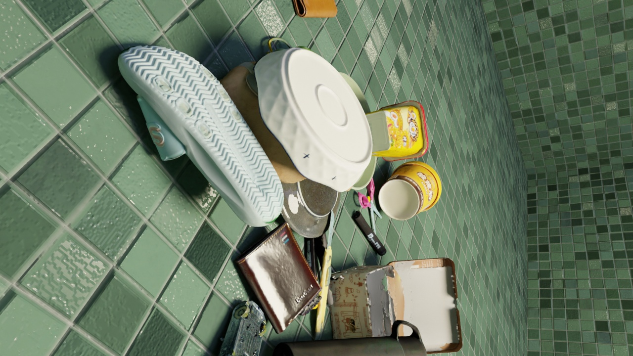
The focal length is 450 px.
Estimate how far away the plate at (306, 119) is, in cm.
59.8
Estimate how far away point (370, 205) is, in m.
0.95
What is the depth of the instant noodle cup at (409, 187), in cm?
99.8
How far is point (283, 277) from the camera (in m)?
0.62
